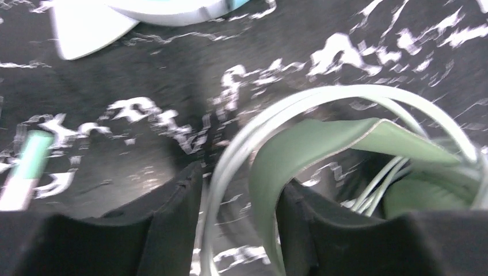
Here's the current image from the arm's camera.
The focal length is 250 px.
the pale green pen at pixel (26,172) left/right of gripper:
Left.
